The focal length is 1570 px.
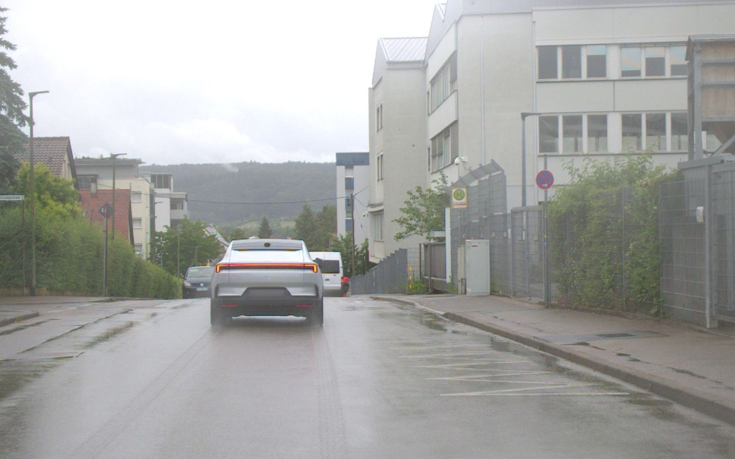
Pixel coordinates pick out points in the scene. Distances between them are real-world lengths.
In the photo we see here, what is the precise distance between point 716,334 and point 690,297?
1.87 meters

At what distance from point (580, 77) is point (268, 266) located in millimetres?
53857

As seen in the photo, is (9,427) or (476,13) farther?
(476,13)

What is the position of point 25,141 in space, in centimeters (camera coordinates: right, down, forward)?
(-1072, -274, 4925)

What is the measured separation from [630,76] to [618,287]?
45.8m

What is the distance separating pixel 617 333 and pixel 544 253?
13.5 m

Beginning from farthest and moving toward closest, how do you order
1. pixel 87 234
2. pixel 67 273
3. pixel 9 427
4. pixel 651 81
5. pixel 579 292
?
pixel 651 81
pixel 87 234
pixel 67 273
pixel 579 292
pixel 9 427

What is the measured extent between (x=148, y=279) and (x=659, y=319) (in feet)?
188

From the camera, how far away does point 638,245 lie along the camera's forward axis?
85.9 ft

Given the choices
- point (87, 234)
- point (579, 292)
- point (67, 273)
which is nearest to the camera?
point (579, 292)

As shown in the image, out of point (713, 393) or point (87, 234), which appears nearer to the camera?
point (713, 393)

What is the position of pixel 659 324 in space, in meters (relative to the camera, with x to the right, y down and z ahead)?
(4.51, 1.46, 24.36)

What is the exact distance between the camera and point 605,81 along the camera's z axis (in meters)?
72.4

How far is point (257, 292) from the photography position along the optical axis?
26.3 metres

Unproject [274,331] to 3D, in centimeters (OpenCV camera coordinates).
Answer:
(-155, 169, 2621)

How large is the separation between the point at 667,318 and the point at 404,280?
55.1 meters

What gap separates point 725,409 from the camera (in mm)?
12749

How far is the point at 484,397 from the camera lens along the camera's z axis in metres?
14.6

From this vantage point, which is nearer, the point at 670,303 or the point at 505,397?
the point at 505,397

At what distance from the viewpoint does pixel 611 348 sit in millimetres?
20274

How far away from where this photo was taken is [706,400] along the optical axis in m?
13.3

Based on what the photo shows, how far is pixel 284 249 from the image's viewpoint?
27078 millimetres

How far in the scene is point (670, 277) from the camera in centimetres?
2387
